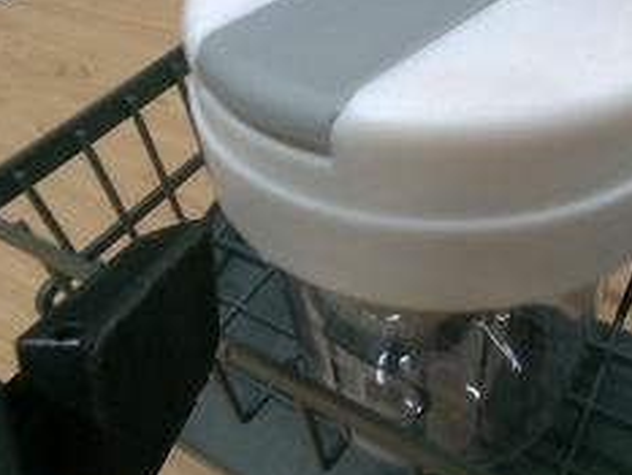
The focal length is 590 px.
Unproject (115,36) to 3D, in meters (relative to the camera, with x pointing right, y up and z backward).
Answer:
(-0.139, 0.142, -0.432)

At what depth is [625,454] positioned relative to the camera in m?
0.181

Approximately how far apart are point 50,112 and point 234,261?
18.3 centimetres

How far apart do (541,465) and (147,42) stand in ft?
1.212

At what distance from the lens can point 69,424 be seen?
68 mm

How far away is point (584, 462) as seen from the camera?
18.1 centimetres

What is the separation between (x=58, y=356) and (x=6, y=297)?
23.4 centimetres

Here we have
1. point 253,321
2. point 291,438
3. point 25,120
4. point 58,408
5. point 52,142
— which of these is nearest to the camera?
point 58,408

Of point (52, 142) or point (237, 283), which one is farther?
point (237, 283)

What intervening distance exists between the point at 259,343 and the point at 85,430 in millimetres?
167

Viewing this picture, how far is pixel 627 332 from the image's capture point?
0.213 metres

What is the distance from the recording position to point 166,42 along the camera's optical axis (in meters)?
0.420

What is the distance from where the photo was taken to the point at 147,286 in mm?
76

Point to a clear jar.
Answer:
(454, 378)

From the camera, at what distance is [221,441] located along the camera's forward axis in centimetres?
20.3

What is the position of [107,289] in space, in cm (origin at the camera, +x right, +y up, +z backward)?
(-2.5, -0.6, -7.5)

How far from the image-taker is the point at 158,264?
0.080 meters

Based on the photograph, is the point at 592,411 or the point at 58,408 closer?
the point at 58,408
